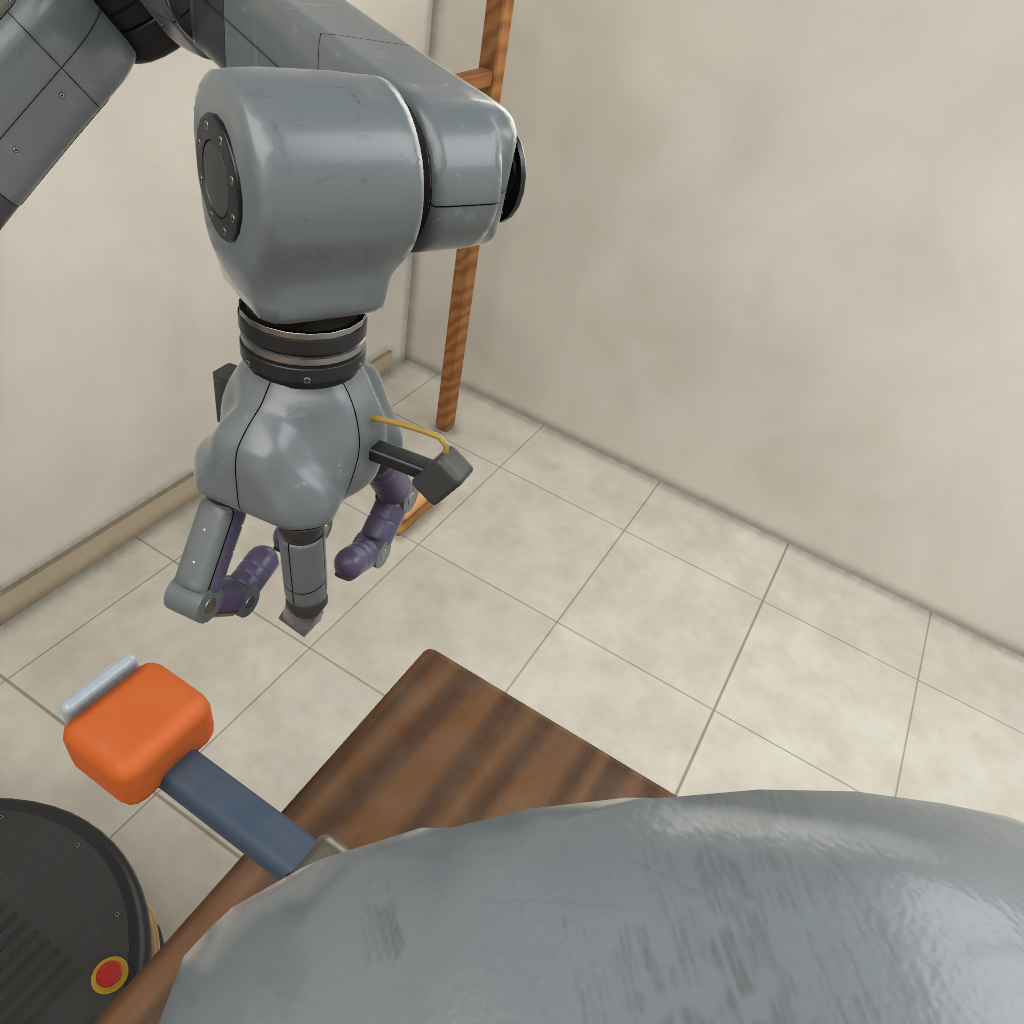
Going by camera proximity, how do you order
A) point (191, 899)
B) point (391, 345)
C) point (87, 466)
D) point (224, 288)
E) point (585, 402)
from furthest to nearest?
point (391, 345)
point (585, 402)
point (224, 288)
point (87, 466)
point (191, 899)

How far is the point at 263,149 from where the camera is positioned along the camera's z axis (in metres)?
0.276

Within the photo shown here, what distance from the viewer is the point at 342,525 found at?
7.048 feet

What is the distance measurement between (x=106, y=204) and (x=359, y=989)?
1789 mm

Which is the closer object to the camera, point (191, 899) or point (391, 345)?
point (191, 899)

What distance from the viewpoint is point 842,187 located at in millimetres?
1812

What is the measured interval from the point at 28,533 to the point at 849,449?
209.7 cm

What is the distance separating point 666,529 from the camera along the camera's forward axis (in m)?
2.365

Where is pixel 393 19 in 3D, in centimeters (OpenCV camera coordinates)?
(-30.7, -127.4, 196.9)

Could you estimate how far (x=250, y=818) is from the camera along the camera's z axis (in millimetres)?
548

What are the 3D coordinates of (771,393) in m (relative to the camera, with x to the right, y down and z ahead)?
(0.742, -0.339, 2.176)

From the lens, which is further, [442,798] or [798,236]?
[798,236]

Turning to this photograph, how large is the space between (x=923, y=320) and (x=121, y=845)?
6.952 feet

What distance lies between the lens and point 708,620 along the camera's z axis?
6.937 ft

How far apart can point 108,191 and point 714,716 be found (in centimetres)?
176.7

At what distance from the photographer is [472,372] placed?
2.696 metres

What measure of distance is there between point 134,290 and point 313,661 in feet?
3.021

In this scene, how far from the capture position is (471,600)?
2026mm

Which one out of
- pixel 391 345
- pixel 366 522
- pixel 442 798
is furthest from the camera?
pixel 391 345

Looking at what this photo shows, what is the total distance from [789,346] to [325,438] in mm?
1953

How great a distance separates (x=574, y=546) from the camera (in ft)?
7.355

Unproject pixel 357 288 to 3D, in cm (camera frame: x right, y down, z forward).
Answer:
(-6.8, -9.9, 33.6)

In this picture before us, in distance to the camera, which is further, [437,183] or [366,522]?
[366,522]
